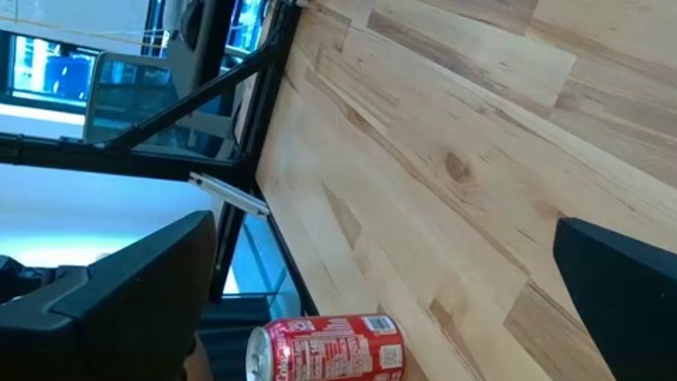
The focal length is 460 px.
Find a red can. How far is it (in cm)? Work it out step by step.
Pixel: (323, 360)
Edge pixels: (248, 364), (404, 357)
Size in the image = √((404 - 248)² + (364 - 357)²) = 156 px
Physical size ≈ 12.9 cm
Distance from the camera = focal length × physical size / size in the image = 460 × 12.9 / 156 = 38.0 cm
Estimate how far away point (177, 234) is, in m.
0.088
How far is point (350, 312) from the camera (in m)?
0.479
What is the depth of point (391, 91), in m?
0.464
